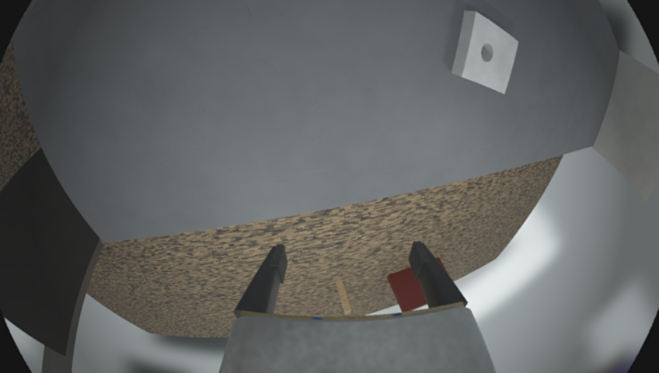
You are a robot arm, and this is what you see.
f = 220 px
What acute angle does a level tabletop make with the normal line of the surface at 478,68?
90°
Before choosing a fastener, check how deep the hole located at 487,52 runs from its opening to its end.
1.7cm
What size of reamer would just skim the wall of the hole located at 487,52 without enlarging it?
2.3cm
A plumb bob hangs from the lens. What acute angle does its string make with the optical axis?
41°
